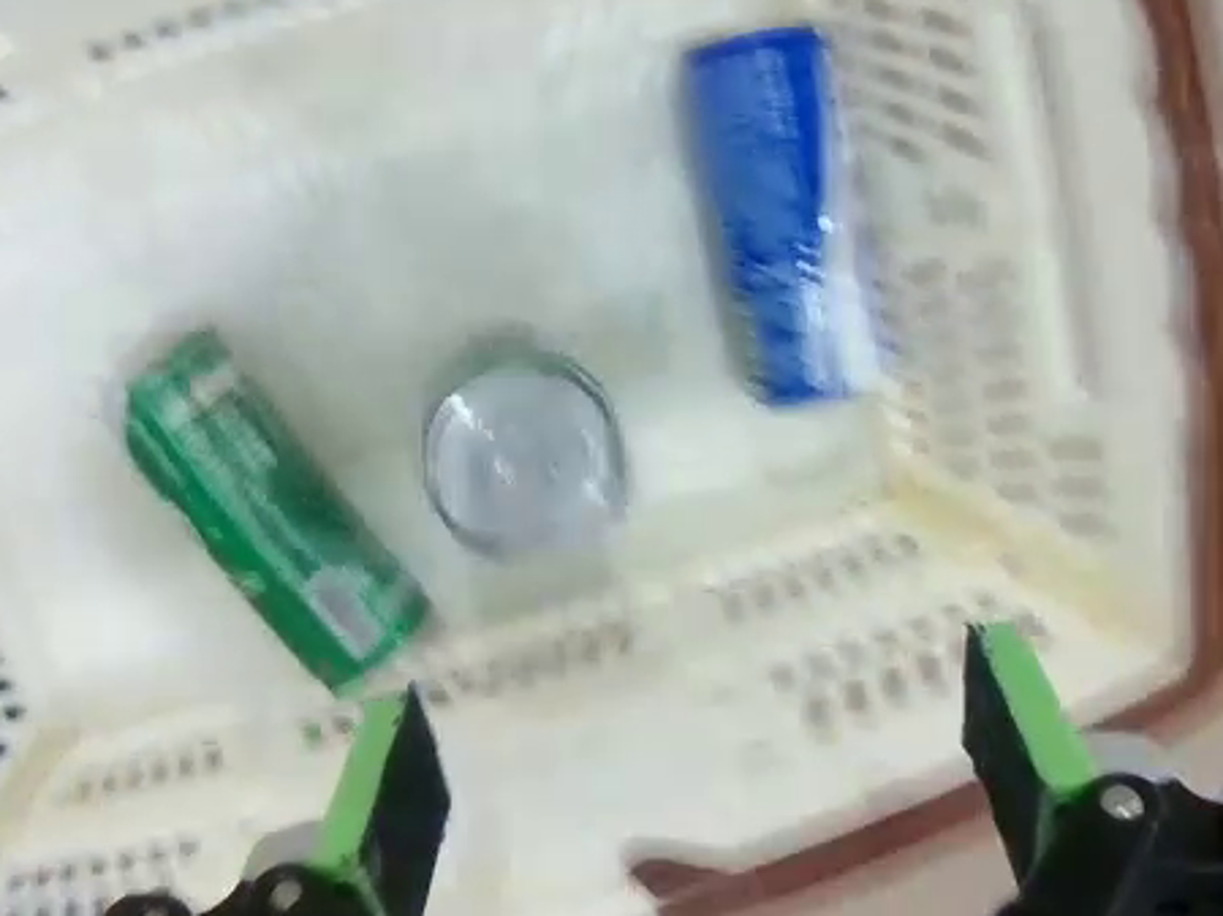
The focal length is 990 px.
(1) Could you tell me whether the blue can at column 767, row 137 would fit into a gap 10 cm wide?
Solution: Yep.
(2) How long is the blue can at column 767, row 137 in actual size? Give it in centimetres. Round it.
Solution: 13
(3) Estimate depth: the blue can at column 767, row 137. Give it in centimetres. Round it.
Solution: 32
